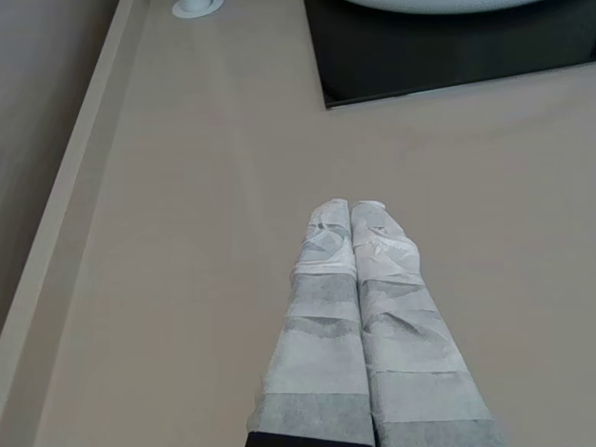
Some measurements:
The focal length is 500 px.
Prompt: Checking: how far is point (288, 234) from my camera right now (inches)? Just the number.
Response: 12.5

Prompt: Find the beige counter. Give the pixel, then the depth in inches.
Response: (200, 272), 12.1 inches

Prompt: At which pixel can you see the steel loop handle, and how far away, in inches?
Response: not in frame

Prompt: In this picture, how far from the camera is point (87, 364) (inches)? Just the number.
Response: 10.8

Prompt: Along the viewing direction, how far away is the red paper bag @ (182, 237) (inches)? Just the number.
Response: not in view

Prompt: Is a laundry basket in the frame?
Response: no

